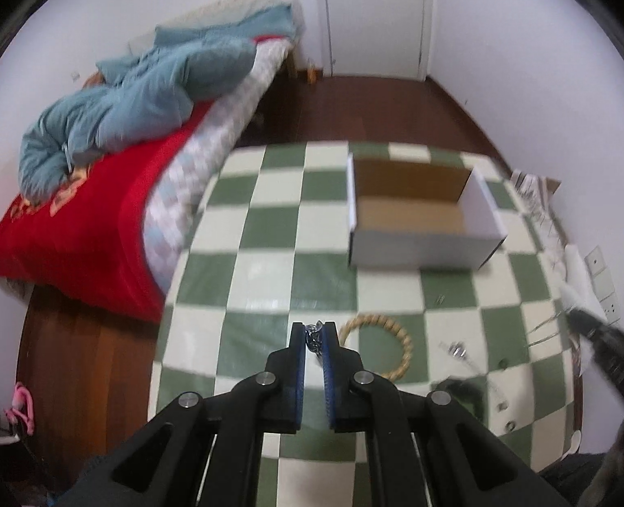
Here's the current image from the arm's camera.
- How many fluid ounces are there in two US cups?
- 16 fluid ounces
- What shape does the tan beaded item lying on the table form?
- A ring or loop
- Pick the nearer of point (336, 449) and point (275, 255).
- Point (336, 449)
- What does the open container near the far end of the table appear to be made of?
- It appears to be made of cardboard.
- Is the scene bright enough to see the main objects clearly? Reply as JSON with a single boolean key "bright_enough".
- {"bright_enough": true}
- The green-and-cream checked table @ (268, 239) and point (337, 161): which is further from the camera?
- Point (337, 161)
